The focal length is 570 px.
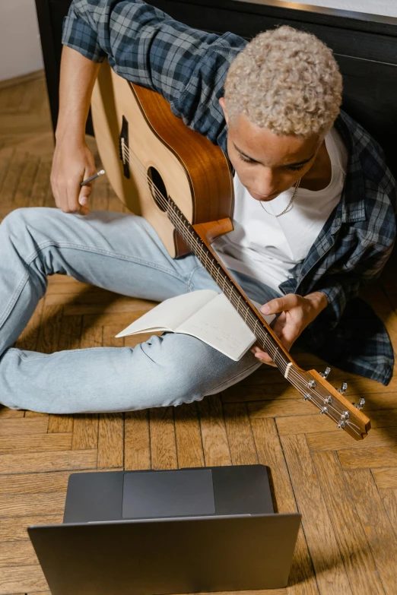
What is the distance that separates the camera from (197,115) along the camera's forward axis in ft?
3.91

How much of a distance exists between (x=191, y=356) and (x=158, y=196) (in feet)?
1.31

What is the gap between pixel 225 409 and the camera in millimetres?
1294

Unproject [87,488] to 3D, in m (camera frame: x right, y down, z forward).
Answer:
(-0.22, 0.37, 1.13)

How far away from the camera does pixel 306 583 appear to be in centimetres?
103

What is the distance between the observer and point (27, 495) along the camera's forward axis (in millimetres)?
1126

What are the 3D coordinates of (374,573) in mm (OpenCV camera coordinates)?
(319, 501, 1041)

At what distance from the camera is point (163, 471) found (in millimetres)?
1145

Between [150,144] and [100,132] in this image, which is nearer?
[150,144]

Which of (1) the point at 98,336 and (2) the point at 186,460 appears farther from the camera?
(1) the point at 98,336

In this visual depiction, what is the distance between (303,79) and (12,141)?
1.66 meters

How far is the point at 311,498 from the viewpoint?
1142 mm

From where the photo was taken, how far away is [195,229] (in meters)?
1.18

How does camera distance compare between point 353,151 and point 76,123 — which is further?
point 76,123

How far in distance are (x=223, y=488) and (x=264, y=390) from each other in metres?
0.29

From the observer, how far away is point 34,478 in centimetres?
115

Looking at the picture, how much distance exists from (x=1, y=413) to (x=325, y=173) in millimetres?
848

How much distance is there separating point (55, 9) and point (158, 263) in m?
0.91

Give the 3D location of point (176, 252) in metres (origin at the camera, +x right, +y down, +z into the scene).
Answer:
(-0.05, -0.10, 1.31)

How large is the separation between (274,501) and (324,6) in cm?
110

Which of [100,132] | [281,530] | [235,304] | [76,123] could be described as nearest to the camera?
[281,530]

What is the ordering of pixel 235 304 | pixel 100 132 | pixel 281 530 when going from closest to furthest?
pixel 281 530 < pixel 235 304 < pixel 100 132

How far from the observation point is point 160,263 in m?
1.36
